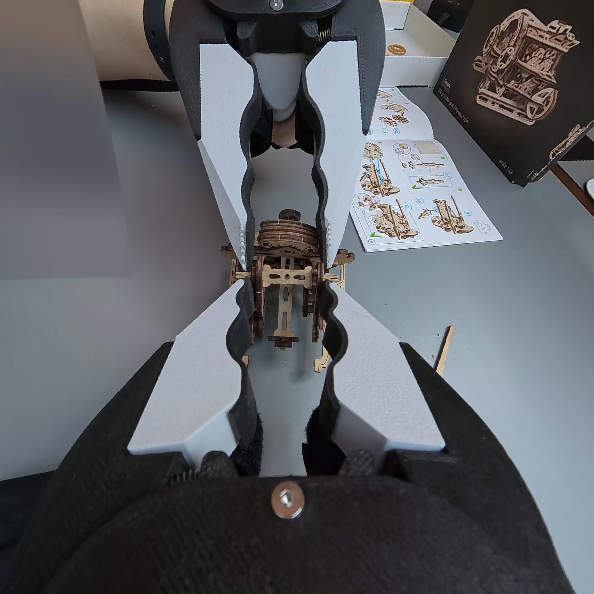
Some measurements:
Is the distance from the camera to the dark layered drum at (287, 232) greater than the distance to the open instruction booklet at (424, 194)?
No.

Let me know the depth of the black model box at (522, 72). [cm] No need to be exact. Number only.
29

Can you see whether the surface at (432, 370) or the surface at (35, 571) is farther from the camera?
surface at (432, 370)

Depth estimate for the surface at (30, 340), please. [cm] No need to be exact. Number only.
17

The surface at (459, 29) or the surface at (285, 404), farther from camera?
surface at (459, 29)

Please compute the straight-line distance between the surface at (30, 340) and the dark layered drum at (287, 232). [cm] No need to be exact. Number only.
17

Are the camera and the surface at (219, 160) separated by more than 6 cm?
Yes.

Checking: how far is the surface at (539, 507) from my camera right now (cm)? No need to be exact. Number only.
16

